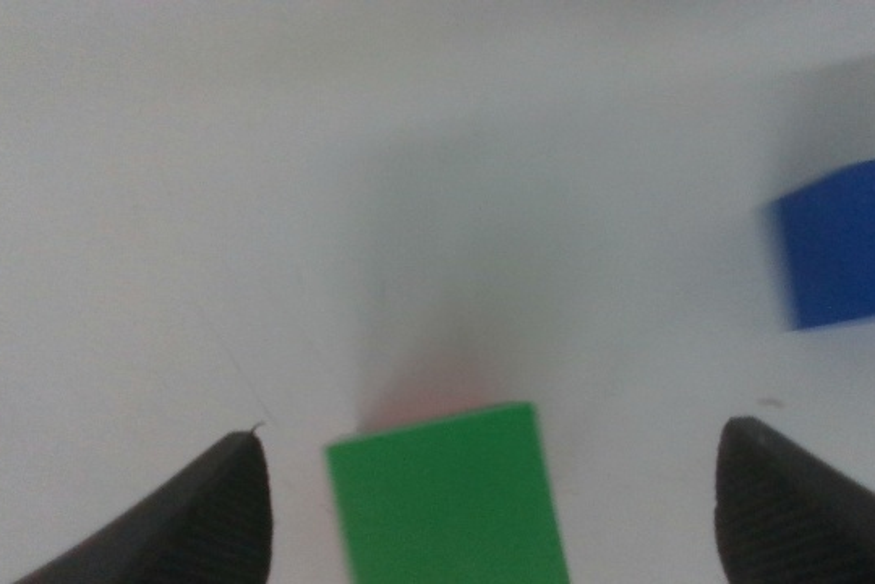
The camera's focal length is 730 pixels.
Shift the hand to face the green cube at (441, 479): how much over and up or down? I need it in centimetres. Roughly is fine. Number only. Positive means right and up. -> -1, -4
Does the TCP fall short of the green cube at (441, 479) after 7 centimeters along its heading? True or false? -> false
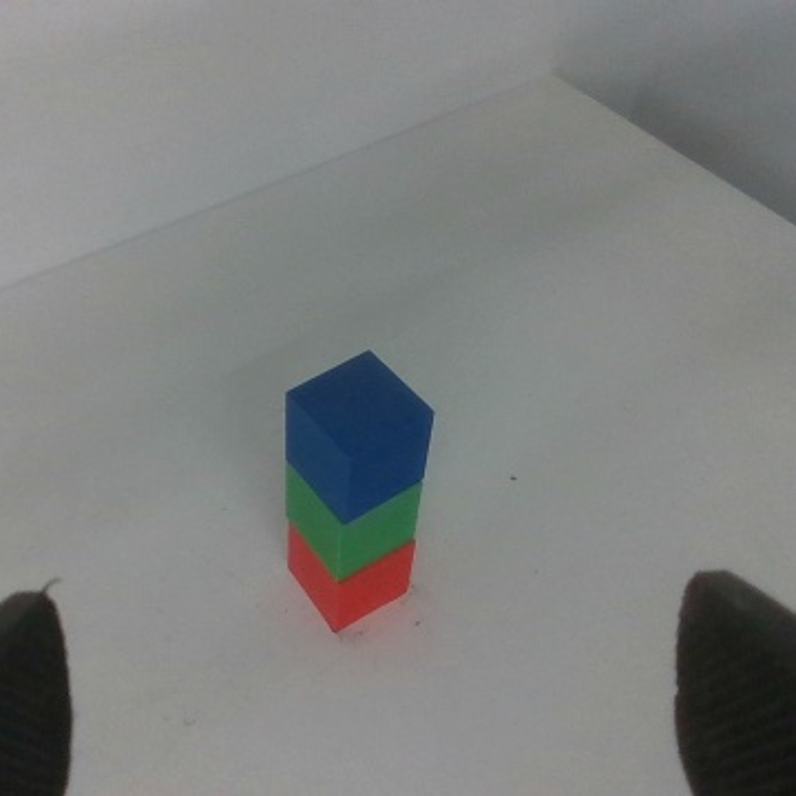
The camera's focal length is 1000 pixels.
Does the TCP fall short of the blue cube at (357, 416) after 72 centimeters along its heading? True or false? -> false
